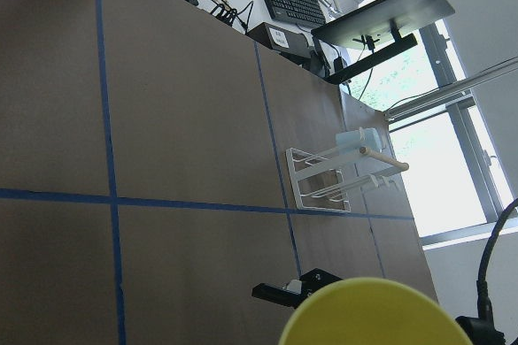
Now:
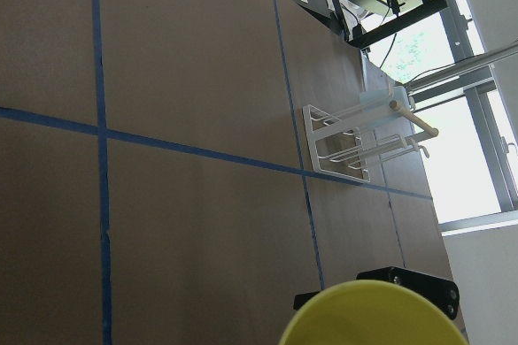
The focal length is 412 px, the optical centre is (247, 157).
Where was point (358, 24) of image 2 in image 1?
[338, 56]
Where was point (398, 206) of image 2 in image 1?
[379, 230]
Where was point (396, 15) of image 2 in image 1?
[371, 51]
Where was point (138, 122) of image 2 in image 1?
[142, 187]
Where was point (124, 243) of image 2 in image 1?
[134, 293]
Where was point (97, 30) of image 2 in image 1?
[106, 112]
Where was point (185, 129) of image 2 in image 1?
[181, 187]
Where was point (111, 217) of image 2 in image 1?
[123, 272]
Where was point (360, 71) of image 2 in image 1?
[340, 106]
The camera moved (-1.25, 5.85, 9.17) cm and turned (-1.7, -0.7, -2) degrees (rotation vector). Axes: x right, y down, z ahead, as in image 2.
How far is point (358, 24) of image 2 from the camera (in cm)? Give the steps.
Same point in image 1: (338, 56)
Lens distortion: small
Corrected for the turn = (338, 56) rotated by (1.7, 0.7, 2) degrees = (348, 46)
Parallax in y = 46 - 24 = 22 px
Pixels from centre = 46 - 157 = -111 px
Depth = (focal length * move down - pixels from centre * move ahead) / parallax = (412 * 5.85 - (-111) * 9.17) / 22 = (2410.2 - (-1017.87)) / 22 = 3428.07 / 22 = 155.8 cm
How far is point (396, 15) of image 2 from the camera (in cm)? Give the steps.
Same point in image 1: (371, 51)
Lens distortion: small
Corrected for the turn = (371, 51) rotated by (1.7, 0.7, 2) degrees = (381, 42)
Parallax in y = 42 - 15 = 27 px
Pixels from centre = 42 - 157 = -115 px
Depth = (focal length * move down - pixels from centre * move ahead) / parallax = (412 * 5.85 - (-115) * 9.17) / 27 = (2410.2 - (-1054.55)) / 27 = 3464.75 / 27 = 128.3 cm
